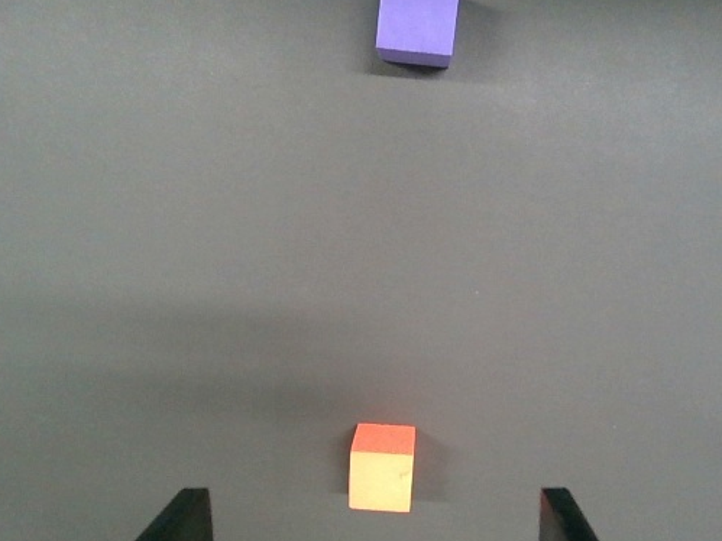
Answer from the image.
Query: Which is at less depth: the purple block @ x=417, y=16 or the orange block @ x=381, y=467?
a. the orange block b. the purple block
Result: b.
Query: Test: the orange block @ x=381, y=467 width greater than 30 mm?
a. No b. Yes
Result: b.
